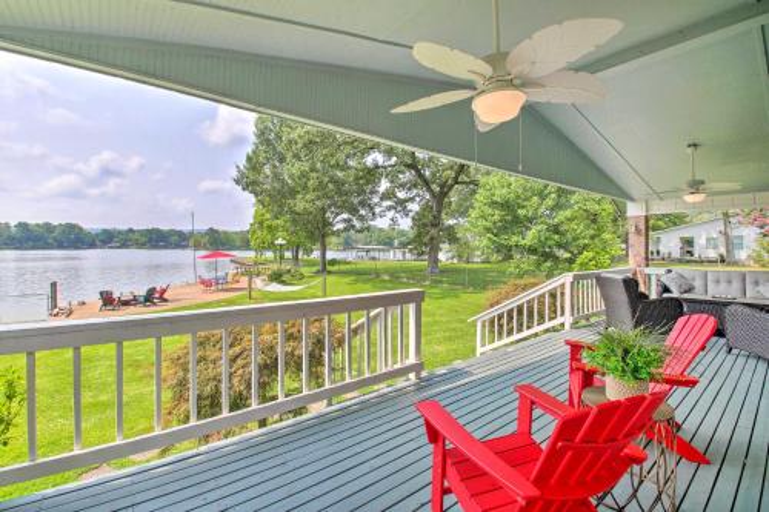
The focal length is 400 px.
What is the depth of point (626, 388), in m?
1.99
